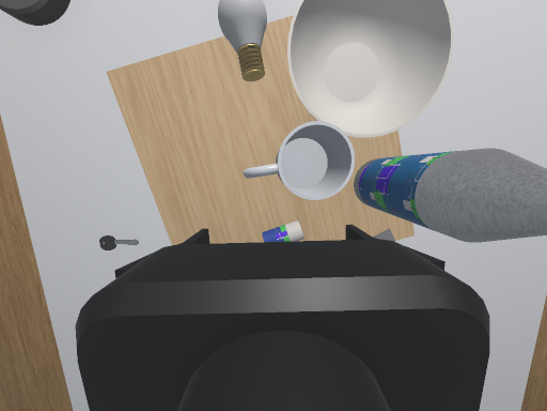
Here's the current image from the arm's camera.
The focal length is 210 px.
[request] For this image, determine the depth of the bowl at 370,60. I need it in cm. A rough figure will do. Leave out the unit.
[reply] 24
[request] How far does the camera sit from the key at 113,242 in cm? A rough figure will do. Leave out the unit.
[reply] 28
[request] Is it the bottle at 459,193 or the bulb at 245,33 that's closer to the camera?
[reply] bottle
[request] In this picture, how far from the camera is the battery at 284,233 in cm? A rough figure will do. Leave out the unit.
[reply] 26
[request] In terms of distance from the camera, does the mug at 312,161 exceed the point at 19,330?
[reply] no
